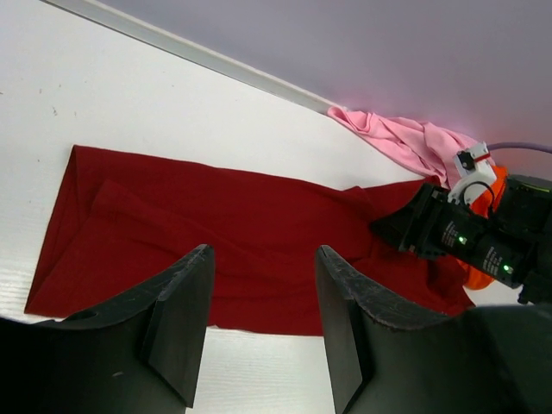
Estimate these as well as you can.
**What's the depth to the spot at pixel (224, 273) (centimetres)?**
40.1 centimetres

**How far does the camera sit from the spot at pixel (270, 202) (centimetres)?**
46.1 centimetres

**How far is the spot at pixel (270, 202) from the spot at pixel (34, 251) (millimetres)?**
269 millimetres

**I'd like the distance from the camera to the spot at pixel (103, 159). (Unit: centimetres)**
37.2 centimetres

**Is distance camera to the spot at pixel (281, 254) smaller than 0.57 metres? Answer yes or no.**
yes

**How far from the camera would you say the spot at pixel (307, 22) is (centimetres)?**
43.9 centimetres

